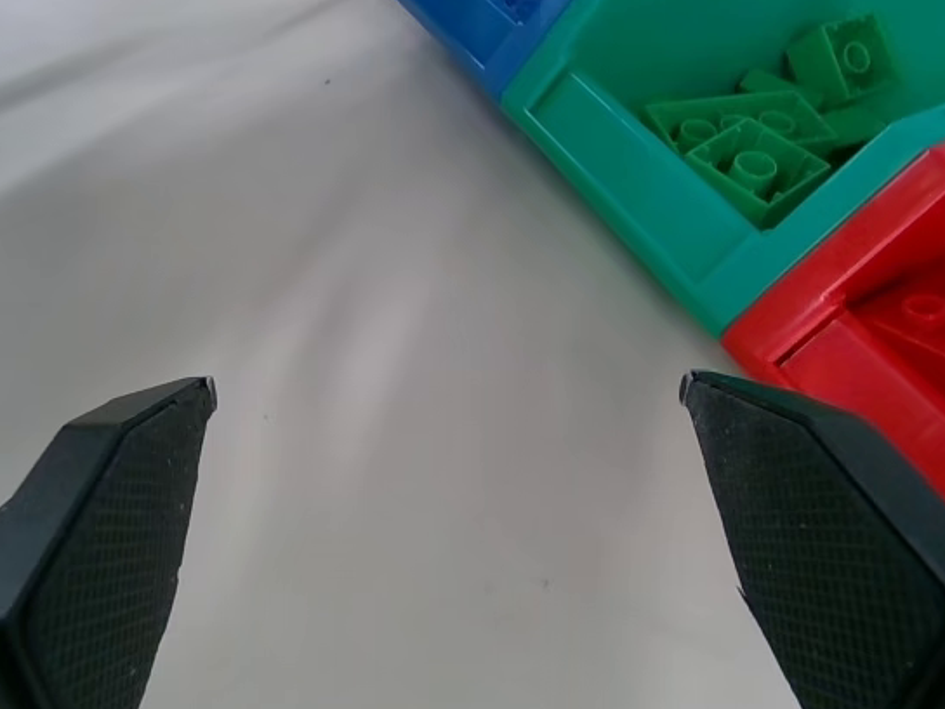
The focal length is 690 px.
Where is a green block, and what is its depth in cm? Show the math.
Position in the image: (843, 59)
Endpoints: (796, 77), (888, 46)
Apparent span = sqrt((888 - 796)**2 + (77 - 46)**2) = 97 px
Physical span ~ 3.8 cm
Depth = focal length * physical span / apparent span = 690 * 3.8 / 97 = 27.0 cm
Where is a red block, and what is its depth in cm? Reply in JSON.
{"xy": [871, 325], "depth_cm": 17.0}
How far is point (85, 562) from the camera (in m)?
0.063
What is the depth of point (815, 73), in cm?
27.0
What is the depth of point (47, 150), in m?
0.266
